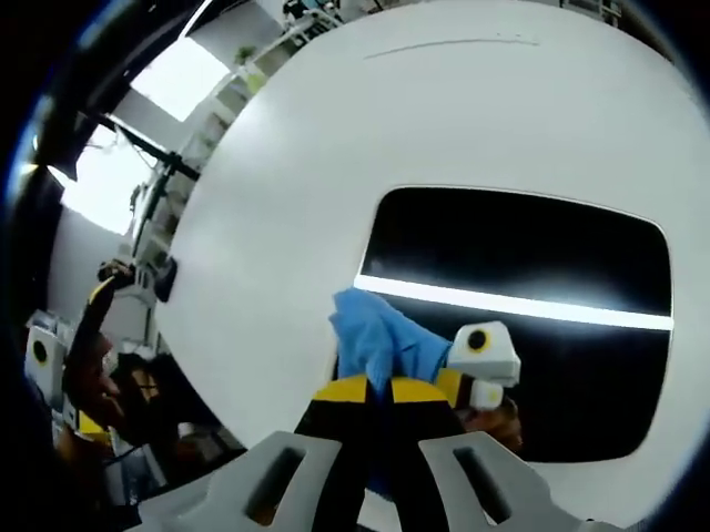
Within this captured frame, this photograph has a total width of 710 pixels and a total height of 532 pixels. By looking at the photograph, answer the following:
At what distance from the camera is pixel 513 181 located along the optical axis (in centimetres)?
13.0

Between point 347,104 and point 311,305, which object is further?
point 347,104

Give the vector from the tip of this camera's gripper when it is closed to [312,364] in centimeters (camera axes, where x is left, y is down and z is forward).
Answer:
(5.3, 1.2, 3.1)

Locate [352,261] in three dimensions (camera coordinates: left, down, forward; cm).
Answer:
(1.2, -0.8, 16.8)

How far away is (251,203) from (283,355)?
198 millimetres

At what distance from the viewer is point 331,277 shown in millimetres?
172

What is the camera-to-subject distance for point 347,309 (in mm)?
125

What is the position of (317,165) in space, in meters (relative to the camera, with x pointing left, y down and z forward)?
(0.054, -0.110, 0.222)

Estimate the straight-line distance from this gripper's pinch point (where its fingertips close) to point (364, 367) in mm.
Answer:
27

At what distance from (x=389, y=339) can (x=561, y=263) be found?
0.107 m

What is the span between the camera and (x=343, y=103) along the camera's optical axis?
0.249m

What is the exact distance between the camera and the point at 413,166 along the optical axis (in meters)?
0.169

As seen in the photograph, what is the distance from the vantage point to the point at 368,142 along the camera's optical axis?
0.200 meters

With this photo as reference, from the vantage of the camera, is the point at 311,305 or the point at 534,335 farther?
the point at 311,305

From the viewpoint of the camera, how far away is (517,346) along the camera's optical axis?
0.102 m

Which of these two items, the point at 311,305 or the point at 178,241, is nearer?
the point at 311,305

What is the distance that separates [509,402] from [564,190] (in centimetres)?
13.9

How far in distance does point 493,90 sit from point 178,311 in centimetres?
54.5

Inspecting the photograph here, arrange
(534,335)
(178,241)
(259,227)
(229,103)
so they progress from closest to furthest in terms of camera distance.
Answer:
1. (534,335)
2. (259,227)
3. (178,241)
4. (229,103)

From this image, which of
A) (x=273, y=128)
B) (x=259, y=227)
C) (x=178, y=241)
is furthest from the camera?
(x=178, y=241)

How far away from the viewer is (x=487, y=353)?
102 mm

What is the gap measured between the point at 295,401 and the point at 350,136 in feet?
0.828

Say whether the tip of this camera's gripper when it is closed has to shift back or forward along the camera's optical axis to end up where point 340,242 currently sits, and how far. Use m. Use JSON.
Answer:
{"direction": "forward", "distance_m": 0.051}

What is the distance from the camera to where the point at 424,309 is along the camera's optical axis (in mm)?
132

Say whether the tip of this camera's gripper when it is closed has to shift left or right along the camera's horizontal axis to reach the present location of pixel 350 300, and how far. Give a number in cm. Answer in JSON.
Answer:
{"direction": "left", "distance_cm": 2.2}

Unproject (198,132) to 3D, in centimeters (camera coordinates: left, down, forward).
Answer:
(307.3, -249.8, 279.3)
